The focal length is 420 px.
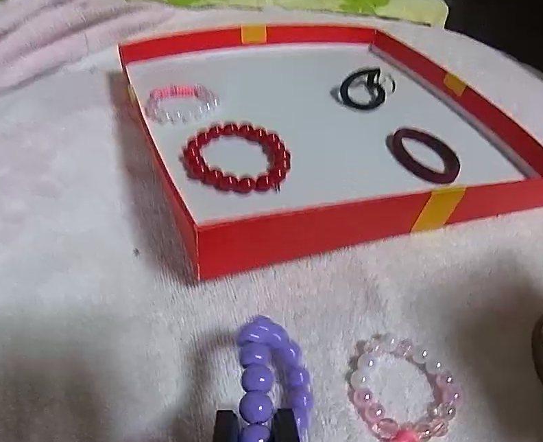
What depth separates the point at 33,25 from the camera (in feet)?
1.269

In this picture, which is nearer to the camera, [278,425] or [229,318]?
[278,425]

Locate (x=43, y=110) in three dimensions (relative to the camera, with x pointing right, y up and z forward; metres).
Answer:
(-0.179, 0.098, 0.298)

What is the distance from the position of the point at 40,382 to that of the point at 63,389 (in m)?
0.011

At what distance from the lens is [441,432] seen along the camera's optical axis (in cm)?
13.3

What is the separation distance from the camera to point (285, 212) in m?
0.167

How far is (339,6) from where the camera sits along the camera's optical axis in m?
0.608

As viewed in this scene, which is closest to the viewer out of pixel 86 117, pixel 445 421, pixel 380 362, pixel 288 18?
pixel 445 421

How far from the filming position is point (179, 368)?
0.486 ft

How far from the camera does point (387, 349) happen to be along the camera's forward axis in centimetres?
15.9

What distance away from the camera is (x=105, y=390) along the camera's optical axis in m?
0.137

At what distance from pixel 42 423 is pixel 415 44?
0.588m

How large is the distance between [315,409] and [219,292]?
0.065 m

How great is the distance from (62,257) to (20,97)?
0.241 metres

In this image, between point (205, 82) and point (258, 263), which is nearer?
point (258, 263)

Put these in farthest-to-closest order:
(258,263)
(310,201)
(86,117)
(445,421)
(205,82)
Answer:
(205,82) > (86,117) > (310,201) > (258,263) > (445,421)

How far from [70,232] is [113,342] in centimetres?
7.4

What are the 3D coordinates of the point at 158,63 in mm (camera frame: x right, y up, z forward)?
(-95, 143, 346)

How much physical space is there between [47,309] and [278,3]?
0.581 metres

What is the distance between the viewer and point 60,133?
0.270 meters

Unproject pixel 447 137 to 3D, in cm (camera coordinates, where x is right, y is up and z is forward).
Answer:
(13.0, 6.7, 29.4)

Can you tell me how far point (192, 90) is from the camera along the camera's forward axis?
11.87 inches

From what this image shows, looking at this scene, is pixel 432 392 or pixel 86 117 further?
pixel 86 117
